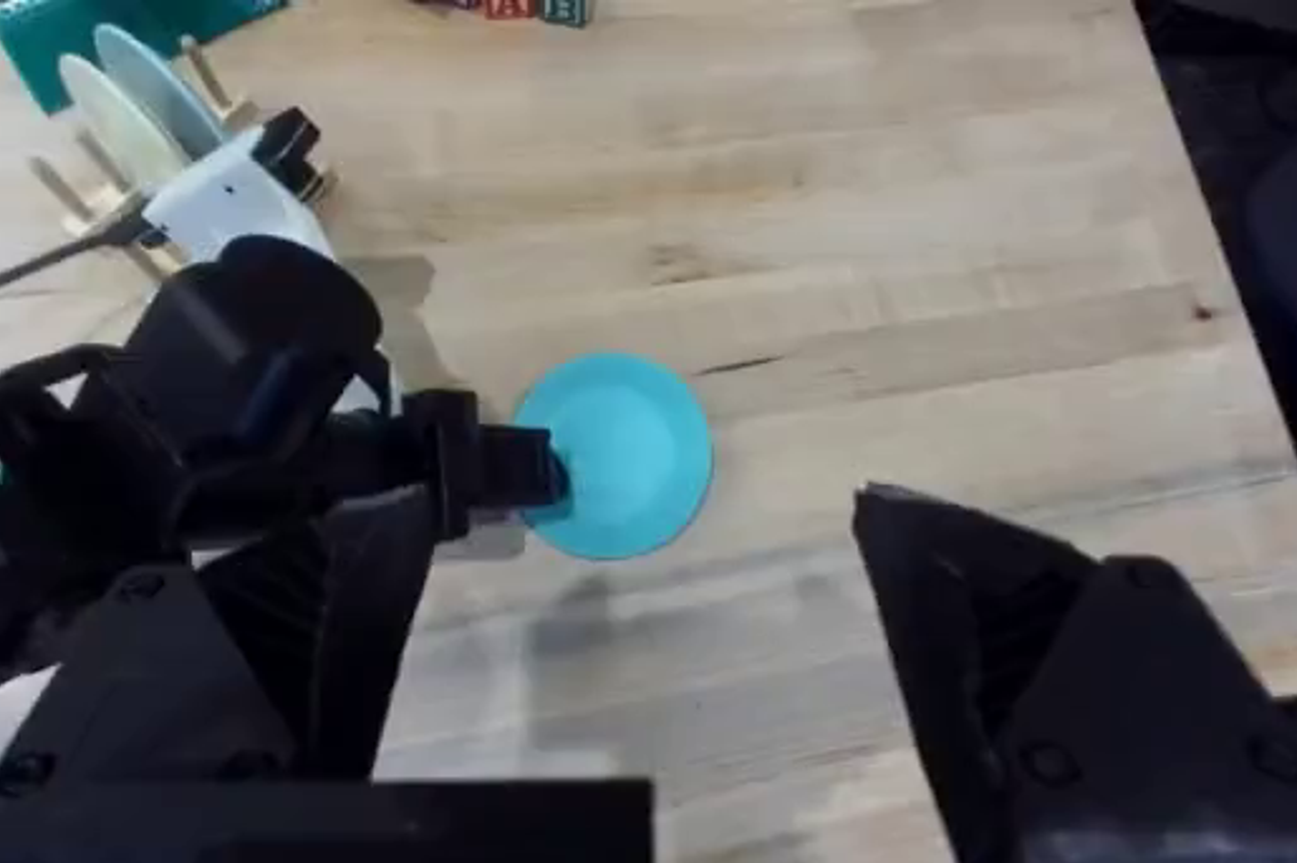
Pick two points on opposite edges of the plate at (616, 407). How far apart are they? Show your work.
Real size ~ 11.9 cm
Opposite edges: (605, 353), (627, 556)
Apparent size = sqrt((627 - 605)**2 + (556 - 353)**2) = 204 px
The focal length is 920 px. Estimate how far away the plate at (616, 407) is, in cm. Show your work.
Distance = focal length * real size / apparent size = 920 * 11.9 / 204 = 53.7 cm
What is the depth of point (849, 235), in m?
0.584
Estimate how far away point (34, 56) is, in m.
0.553
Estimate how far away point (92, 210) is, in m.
0.534
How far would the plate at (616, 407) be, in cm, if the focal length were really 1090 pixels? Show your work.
Distance = focal length * real size / apparent size = 1090 * 11.9 / 204 = 63.6 cm
